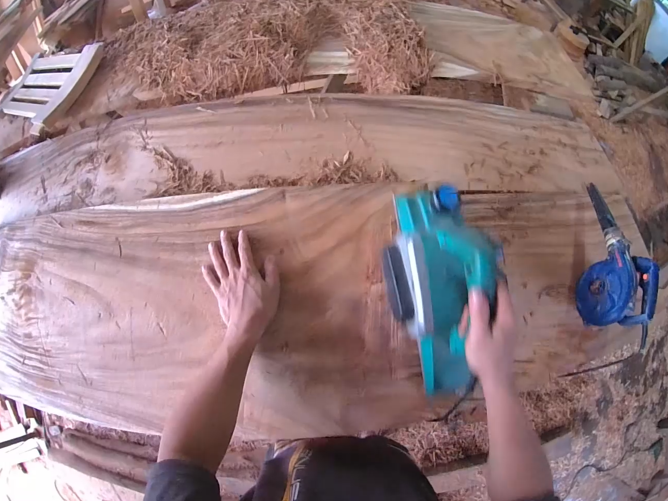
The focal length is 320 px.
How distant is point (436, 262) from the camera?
42.4 centimetres

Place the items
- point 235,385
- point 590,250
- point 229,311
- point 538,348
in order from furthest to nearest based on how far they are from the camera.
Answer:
point 590,250, point 538,348, point 229,311, point 235,385

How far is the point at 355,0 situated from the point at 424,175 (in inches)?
26.74

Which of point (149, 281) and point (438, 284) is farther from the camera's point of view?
point (149, 281)

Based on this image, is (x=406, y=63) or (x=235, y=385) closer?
(x=235, y=385)

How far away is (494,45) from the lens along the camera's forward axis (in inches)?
30.55

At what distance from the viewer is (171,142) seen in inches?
24.17

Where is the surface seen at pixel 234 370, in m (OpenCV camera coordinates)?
(-0.140, 0.163, 0.401)

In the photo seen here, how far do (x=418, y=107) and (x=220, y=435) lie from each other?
0.74 m

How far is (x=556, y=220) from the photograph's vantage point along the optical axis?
0.62m

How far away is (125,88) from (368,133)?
2.287 feet

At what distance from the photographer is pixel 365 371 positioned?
0.48 metres

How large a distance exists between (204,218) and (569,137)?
97.3cm

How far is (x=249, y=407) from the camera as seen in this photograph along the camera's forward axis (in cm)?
45.6

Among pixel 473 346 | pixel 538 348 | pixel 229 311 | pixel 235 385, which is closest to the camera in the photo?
pixel 473 346

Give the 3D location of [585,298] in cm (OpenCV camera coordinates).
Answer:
(52.9, 11.0, 51.7)

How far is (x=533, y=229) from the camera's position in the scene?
1.993 feet

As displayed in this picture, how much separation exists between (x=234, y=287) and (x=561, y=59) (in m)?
1.35

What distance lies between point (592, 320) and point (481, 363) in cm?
39.8

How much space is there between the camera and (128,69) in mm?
675

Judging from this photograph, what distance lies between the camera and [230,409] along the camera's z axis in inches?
14.91

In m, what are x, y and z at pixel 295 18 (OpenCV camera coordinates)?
(-0.127, -0.616, 0.687)
